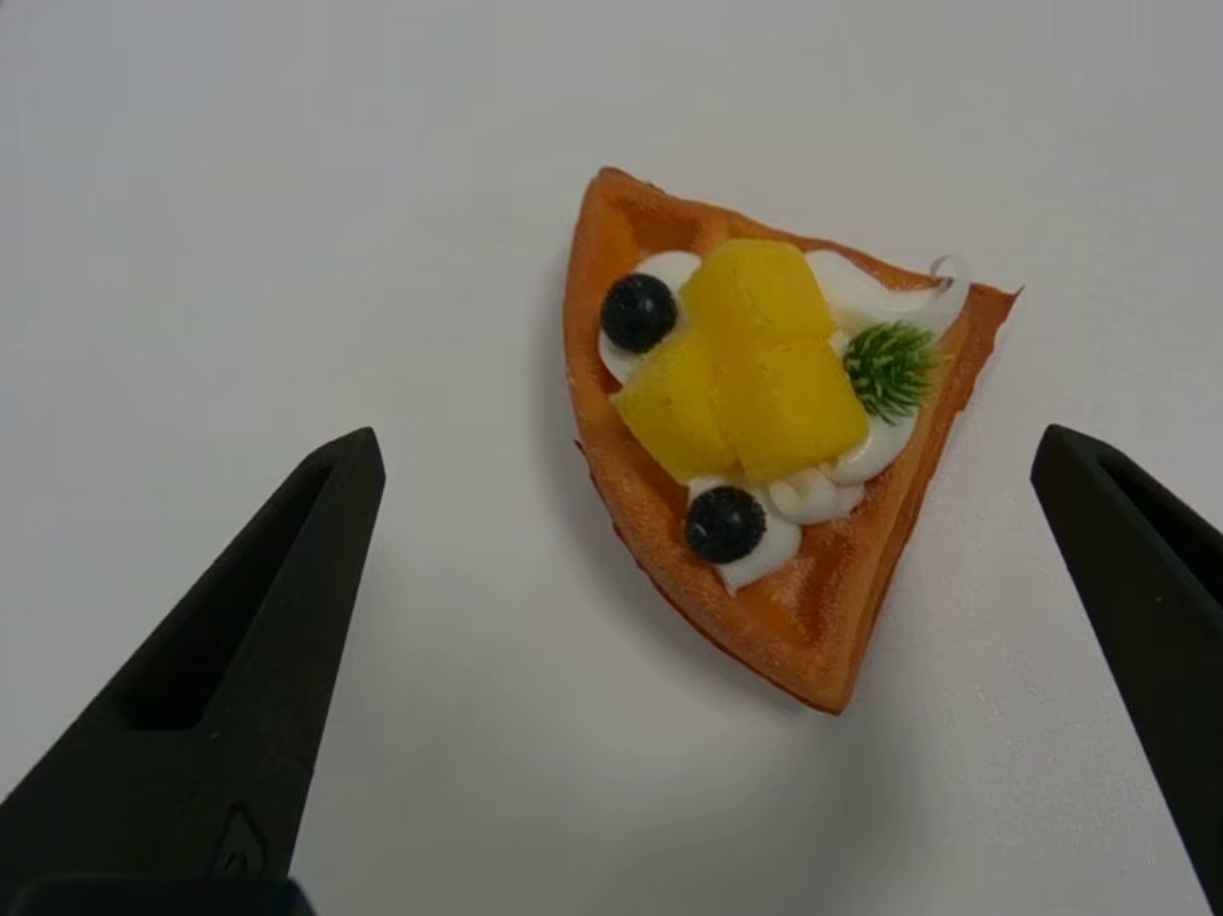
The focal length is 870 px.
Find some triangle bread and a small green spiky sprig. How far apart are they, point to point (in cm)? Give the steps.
Triangle bread: at (769, 429), depth ≈ 13.9 cm
Small green spiky sprig: at (891, 368), depth ≈ 14.6 cm
Gap in the image plane ≈ 2.4 cm
Depth gap = 14.6 - 13.9 = 0.7 cm
Total distance = √(gap in the image plane² + depth gap²) = √(2.4² + 0.7²) = 2.5 cm
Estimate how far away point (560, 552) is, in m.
0.192
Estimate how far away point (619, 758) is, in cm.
18.0
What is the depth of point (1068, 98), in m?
0.188
